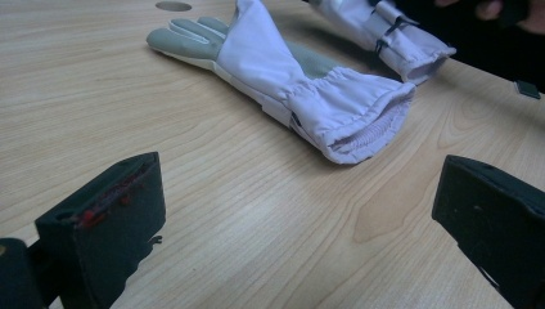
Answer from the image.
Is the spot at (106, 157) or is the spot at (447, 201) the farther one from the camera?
spot at (106, 157)
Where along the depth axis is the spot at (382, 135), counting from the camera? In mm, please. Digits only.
207
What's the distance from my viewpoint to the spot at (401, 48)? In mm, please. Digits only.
292
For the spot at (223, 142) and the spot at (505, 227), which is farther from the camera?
spot at (223, 142)
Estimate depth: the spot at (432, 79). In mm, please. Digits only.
327
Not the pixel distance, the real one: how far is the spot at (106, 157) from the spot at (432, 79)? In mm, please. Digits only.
344
